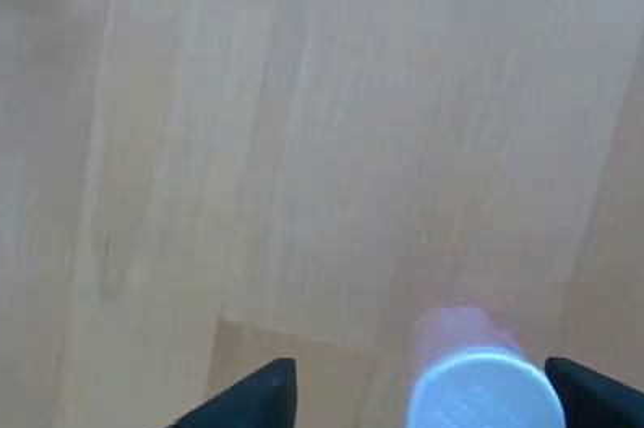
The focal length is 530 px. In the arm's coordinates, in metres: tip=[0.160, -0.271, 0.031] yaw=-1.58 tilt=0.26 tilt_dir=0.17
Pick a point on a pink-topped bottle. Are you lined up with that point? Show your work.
Pink-topped bottle: at (484, 415)
Spot straight below the gripper: (416, 385)
Gap right in the picture ≈ 0.011 m
Gap up in the picture ≈ 0.000 m
Picture right, in the arm's axes = (cos(yaw), sin(yaw)) = (cos(-1.58), sin(-1.58)) = (-0.009, -1.000)
Picture up, in the arm's axes = (-sin(yaw), cos(yaw)) = (1.000, -0.009)
Move = gap right × picture right + gap up × picture up = 0.011 × (-0.009, -1.000) + 0.000 × (1.000, -0.009) = (0.000, -0.011) m
New position = tip + move = (0.160, -0.271) + (0.000, -0.011) = (0.160, -0.282) m
Distance to move = √(0.000² + (-0.011)²) = 0.011 m
Lined up (within 0.02 m)? 0.011 < 0.02, so yes
